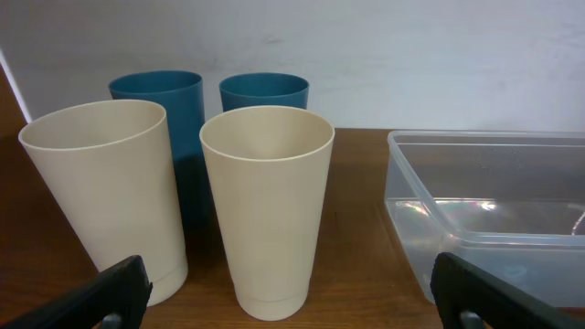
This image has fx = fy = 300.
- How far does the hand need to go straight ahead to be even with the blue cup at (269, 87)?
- 267 mm.
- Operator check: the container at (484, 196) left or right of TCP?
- Right.
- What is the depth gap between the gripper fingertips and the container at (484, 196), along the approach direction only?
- 283 mm.
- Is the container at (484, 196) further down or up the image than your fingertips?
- Up.
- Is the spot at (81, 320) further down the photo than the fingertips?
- Yes.
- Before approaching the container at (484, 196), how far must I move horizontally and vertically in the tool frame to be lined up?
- Right by 270 mm; down by 151 mm.
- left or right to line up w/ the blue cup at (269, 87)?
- Left.
